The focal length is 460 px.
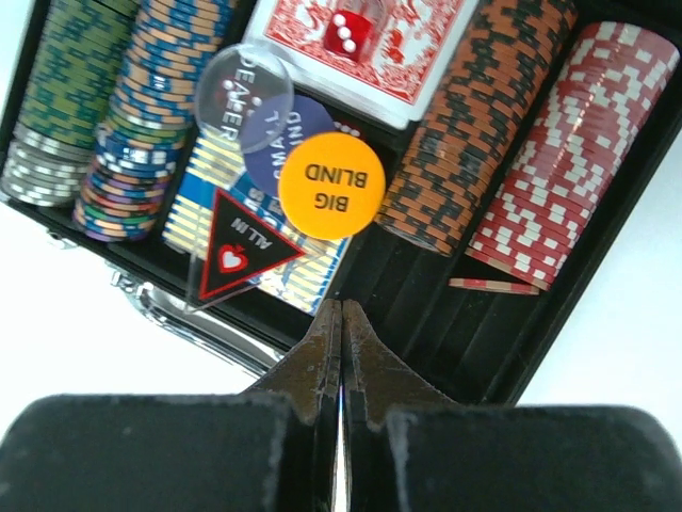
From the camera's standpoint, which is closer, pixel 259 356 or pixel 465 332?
pixel 465 332

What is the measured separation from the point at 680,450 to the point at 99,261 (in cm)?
34.1

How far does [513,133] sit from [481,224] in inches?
1.60

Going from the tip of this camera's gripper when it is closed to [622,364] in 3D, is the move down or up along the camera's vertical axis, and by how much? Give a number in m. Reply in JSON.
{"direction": "down", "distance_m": 0.038}

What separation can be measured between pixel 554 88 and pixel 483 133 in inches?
1.49

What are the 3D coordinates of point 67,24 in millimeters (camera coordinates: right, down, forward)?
(-128, -109, 215)

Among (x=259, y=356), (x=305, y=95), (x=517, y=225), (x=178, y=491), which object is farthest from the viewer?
(x=259, y=356)

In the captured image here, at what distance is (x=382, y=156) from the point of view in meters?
0.221

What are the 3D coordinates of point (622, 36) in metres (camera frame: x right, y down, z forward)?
(0.108, -0.084, 0.173)

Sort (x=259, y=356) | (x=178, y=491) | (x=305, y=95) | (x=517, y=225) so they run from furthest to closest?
(x=259, y=356)
(x=305, y=95)
(x=517, y=225)
(x=178, y=491)

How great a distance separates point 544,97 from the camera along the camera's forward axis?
19.7 cm

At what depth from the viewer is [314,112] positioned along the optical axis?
0.687ft

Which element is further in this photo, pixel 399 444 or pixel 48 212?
pixel 48 212

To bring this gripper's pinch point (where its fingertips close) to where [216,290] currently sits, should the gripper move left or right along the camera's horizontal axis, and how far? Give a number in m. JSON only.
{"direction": "left", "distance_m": 0.060}

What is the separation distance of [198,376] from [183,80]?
0.553ft

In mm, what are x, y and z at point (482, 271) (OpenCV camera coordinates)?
(64, 7, 208)

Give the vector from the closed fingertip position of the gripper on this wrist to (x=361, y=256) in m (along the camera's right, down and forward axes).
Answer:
(0.010, -0.017, 0.079)

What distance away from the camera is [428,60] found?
0.201 meters

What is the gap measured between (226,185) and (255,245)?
3.3 cm

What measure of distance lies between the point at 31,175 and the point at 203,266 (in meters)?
0.100

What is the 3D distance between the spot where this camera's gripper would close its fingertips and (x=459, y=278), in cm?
8.8

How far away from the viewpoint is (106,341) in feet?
0.951

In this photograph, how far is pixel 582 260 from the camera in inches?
7.78

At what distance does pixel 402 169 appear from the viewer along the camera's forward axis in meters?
0.204

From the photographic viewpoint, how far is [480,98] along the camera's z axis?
18.4 centimetres

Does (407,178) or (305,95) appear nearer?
(407,178)

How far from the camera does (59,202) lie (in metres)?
0.240
